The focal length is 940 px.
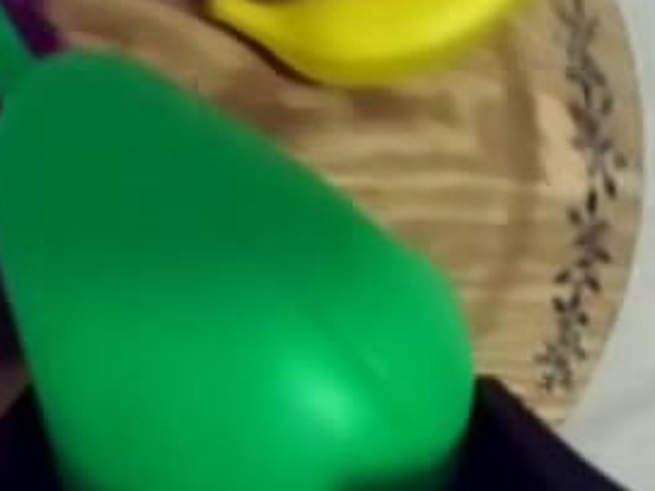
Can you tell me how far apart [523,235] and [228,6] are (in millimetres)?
145

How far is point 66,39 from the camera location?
0.303m

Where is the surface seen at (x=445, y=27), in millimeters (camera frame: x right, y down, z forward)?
(40, -73, 308)

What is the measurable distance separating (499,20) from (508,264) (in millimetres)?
96

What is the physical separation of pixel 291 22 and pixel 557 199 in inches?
5.16

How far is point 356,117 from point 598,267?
11.8cm

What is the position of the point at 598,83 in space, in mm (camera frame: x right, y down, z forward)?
(111, -65, 367)

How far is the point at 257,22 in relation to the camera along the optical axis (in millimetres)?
312

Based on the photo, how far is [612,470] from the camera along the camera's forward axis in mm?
394

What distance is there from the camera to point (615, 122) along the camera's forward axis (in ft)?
1.215

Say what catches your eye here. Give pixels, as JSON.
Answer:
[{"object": "pear", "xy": [199, 318]}]

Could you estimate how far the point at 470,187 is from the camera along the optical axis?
0.358 metres

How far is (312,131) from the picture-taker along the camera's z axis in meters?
0.337

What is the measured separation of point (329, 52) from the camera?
12.09 inches

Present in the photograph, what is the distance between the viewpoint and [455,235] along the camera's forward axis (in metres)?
0.356
